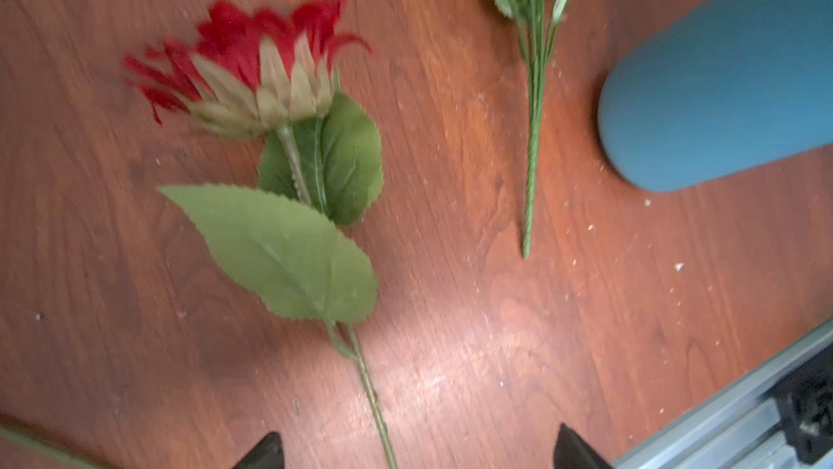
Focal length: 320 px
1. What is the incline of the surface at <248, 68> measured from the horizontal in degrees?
52
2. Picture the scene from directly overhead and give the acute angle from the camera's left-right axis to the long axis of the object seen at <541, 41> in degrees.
90
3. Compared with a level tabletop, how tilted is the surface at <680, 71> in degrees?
86
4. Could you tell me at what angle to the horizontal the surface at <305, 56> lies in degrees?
56
